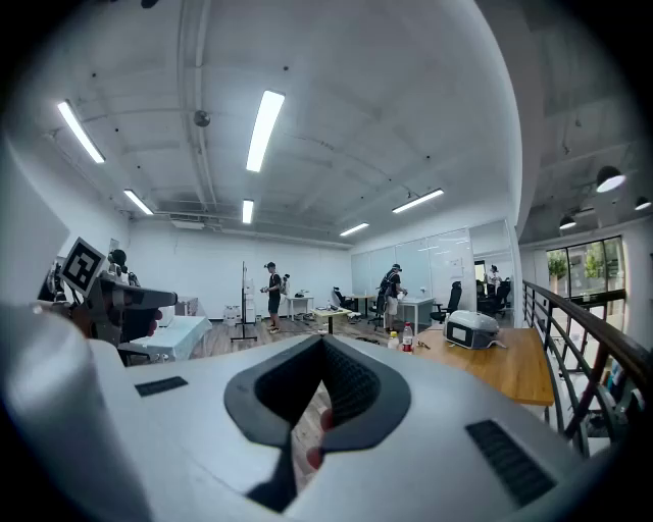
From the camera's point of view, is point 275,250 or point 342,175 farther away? point 275,250
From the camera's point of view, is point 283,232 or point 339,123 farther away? point 283,232
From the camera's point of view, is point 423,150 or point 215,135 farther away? point 423,150
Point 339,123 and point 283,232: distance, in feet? 12.7 feet
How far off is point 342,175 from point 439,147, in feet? 7.4 feet
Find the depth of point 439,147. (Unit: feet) 7.5 feet
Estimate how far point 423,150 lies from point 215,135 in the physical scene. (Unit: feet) 13.1 feet
